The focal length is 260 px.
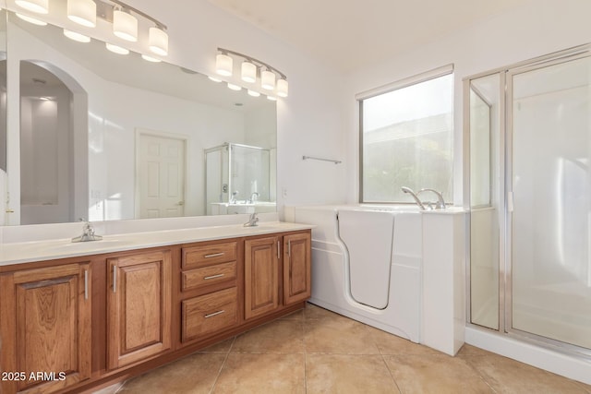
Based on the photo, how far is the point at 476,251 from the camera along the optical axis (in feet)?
6.59

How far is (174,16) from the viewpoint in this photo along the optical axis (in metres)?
1.99

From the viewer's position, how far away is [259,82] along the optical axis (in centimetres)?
253

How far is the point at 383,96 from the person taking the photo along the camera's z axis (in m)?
3.21

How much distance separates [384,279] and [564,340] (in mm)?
1156

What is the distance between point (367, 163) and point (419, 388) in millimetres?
2422

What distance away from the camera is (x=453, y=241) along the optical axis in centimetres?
177

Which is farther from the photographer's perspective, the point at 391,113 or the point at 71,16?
the point at 391,113

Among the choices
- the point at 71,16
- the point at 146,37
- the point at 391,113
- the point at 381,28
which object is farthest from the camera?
the point at 391,113

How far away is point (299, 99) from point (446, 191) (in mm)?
1813

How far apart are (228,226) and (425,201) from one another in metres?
2.00

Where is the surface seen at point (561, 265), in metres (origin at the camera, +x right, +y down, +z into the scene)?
(2.10, 0.54, 2.07)

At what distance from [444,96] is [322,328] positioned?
2500mm

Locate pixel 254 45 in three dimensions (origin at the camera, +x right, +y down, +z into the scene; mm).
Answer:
(-391, -1442, 2504)

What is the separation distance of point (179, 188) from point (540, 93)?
2.85 meters

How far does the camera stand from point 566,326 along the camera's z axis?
1.89 m

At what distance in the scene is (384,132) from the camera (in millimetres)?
3186

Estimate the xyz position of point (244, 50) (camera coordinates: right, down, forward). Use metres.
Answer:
(-0.47, -1.36, 2.43)

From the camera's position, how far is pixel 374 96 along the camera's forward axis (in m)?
3.27

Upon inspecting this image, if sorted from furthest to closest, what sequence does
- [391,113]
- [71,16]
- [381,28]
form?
[391,113]
[381,28]
[71,16]

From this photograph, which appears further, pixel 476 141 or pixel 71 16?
pixel 476 141

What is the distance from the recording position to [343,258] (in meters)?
2.33

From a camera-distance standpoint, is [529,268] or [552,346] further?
[529,268]
